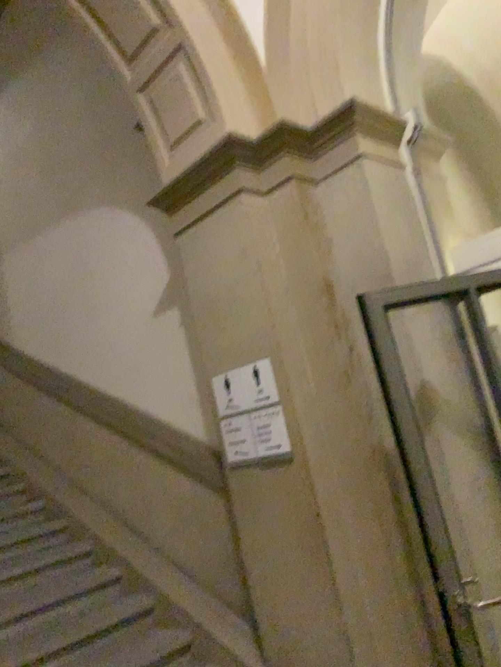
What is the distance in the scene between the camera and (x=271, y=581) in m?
2.56

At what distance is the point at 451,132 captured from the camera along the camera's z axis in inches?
114

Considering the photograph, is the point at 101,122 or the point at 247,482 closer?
the point at 247,482

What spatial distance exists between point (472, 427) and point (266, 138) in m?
1.59

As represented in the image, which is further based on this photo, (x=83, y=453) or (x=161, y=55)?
(x=83, y=453)

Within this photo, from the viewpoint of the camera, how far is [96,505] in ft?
12.8

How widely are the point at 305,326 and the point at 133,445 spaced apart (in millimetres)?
1794

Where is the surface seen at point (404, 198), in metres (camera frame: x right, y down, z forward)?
(0.70, -0.58, 2.51)

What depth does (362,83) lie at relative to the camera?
257cm

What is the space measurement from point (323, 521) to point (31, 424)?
3343 millimetres

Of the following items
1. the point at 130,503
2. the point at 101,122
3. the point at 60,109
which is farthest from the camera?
the point at 60,109

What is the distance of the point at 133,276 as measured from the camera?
3.86 meters

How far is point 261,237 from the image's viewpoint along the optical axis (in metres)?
2.52

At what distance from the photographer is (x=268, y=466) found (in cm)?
252

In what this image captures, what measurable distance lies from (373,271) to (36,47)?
3.83m

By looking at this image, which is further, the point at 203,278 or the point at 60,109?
the point at 60,109

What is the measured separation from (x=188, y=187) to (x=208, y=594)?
2.19 meters

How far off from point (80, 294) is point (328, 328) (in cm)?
262

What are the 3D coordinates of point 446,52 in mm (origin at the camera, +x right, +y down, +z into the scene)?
(1621, -2260, 4570)

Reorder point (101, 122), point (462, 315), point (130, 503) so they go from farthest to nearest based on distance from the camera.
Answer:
point (101, 122), point (130, 503), point (462, 315)

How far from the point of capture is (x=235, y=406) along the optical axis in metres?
2.67

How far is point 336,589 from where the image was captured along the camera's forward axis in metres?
2.31

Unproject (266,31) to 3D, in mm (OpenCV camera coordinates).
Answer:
(79, -1386, 2604)
